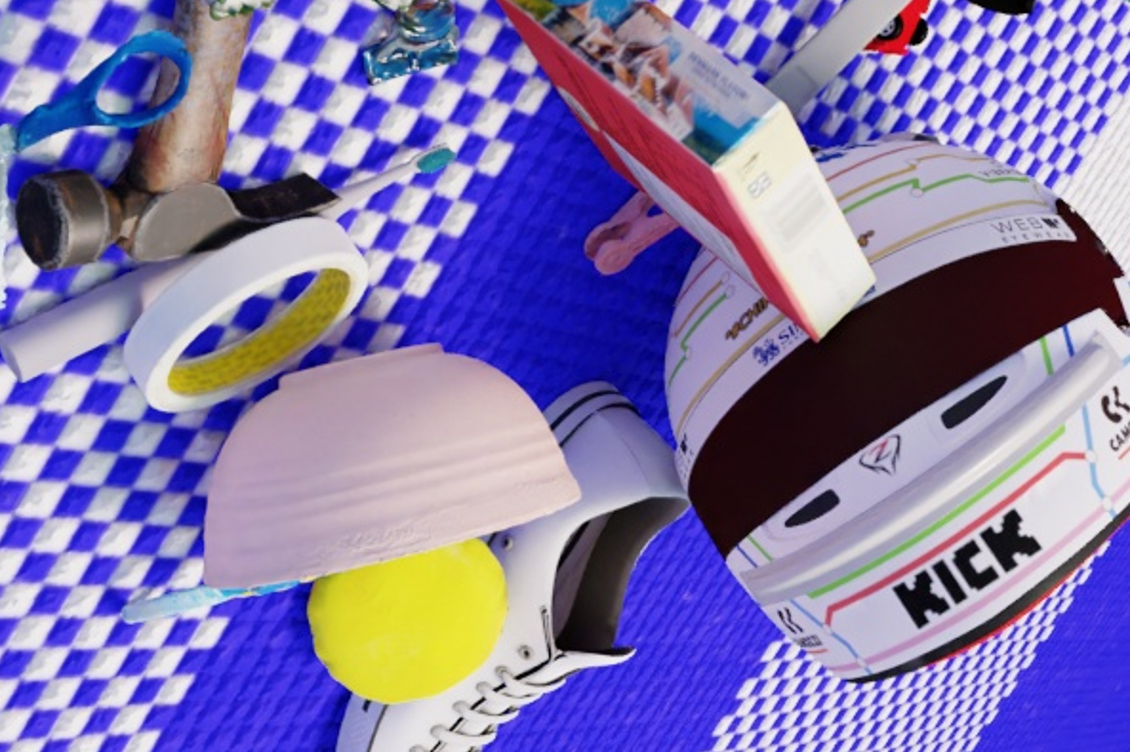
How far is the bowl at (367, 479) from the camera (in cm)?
70.4
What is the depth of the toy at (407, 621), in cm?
81.7
